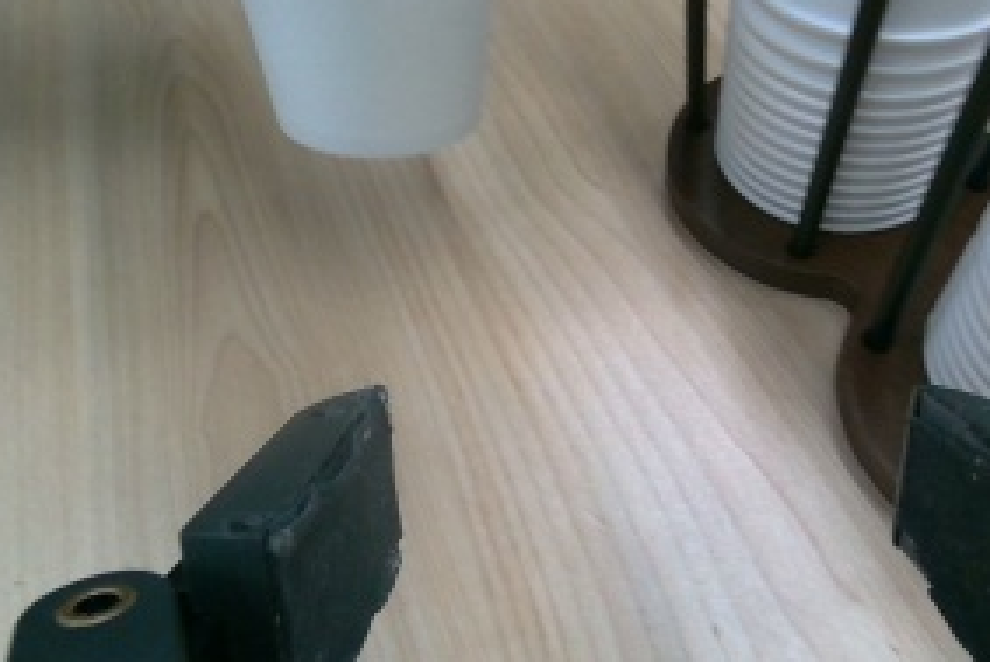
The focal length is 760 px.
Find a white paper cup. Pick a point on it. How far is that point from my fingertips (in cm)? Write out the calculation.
Where the fingertips would meet: pixel (646, 439), depth ≈ 11.2 cm
White paper cup: pixel (372, 40), depth ≈ 17.7 cm
Forward = object depth - fingertip depth = 17.7 - 11.2 = 6.5 cm
Right of the fingertips ≈ -5.9 cm
Down from the fingertips ≈ -8.9 cm
Total distance = √(forward² + right² + down²) = √(6.5² + (-5.9)² + (-8.9)²) = 12.5 cm
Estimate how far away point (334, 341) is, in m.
0.23
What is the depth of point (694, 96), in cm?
24.9
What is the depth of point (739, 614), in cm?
18.1
